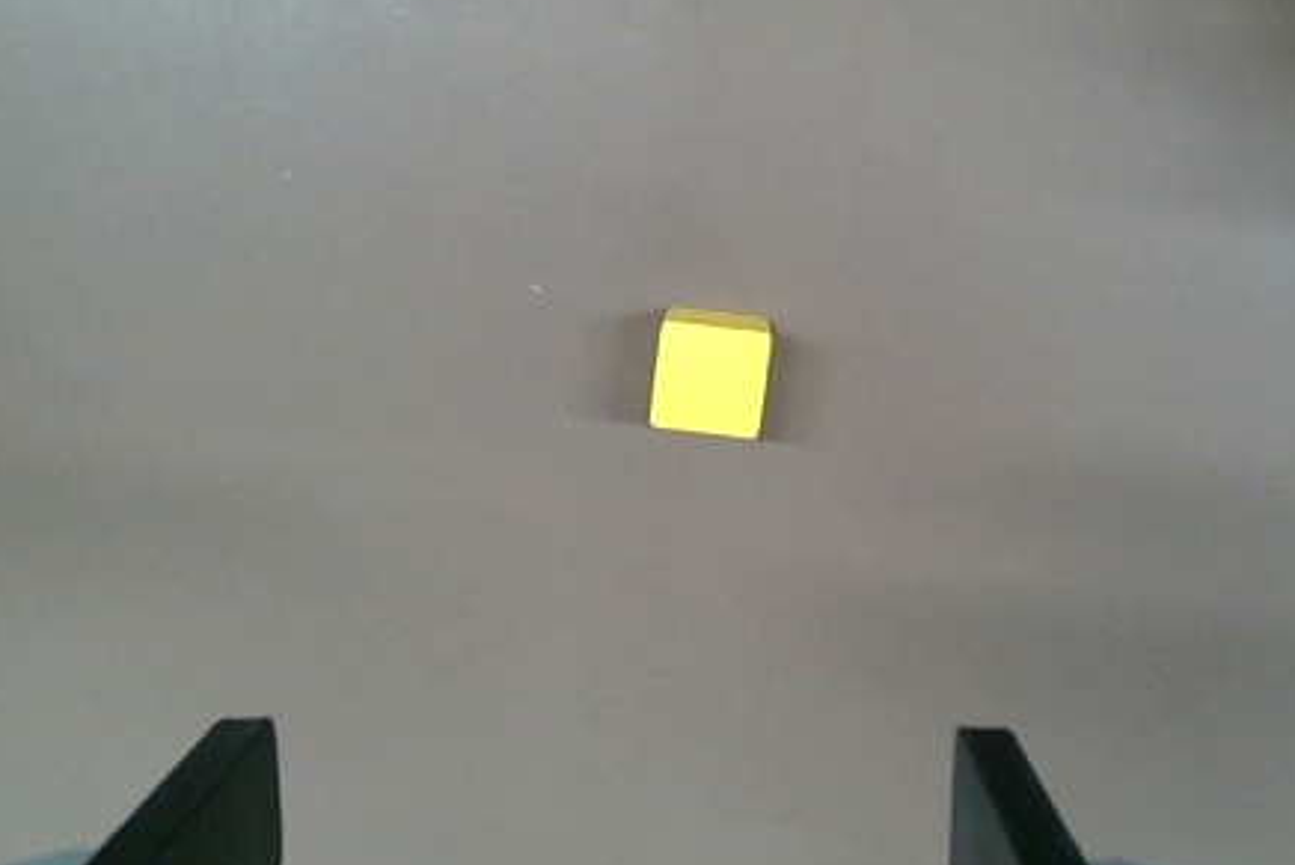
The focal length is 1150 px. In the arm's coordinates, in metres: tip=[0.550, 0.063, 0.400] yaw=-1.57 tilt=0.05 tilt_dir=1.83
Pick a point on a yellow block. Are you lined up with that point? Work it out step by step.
Yellow block: pixel (711, 355)
Spot straight below the gripper: (706, 369)
Offset right in the picture ≈ 0.002 m
Offset up in the picture ≈ 0.007 m
Picture right, in the arm's axes = (cos(yaw), sin(yaw)) = (cos(-1.57), sin(-1.57)) = (0.001, -1.000)
Picture up, in the arm's axes = (-sin(yaw), cos(yaw)) = (1.000, 0.001)
Move = offset right * picture right + offset up * picture up = 0.002 * (0.001, -1.000) + 0.007 * (1.000, 0.001) = (0.007, -0.002) m
New position = tip + move = (0.550, 0.063) + (0.007, -0.002) = (0.557, 0.061) m
Length of the move = sqrt(0.007^2 + (-0.002)^2) = 0.007 m
Lined up (within 0.02 m)? 0.007 < 0.02, so yes
